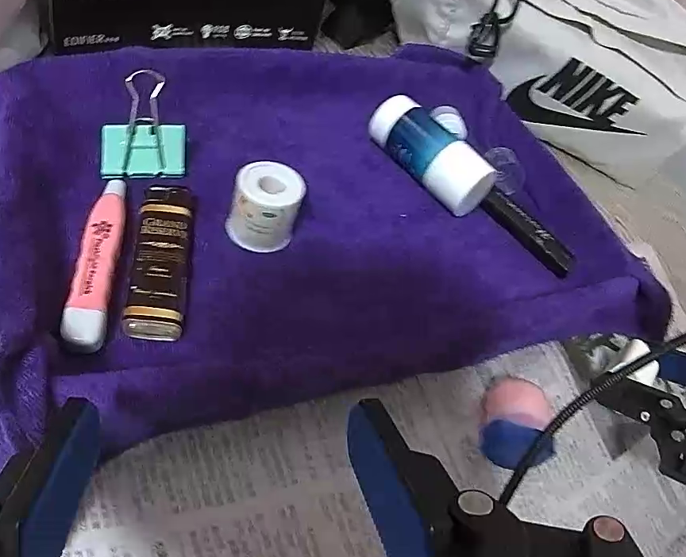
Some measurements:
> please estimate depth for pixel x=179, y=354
17.7 cm
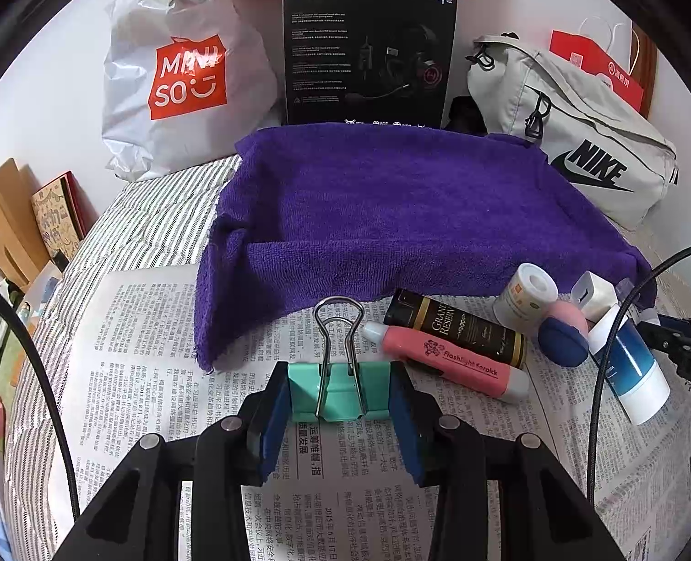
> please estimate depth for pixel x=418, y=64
26.8 cm
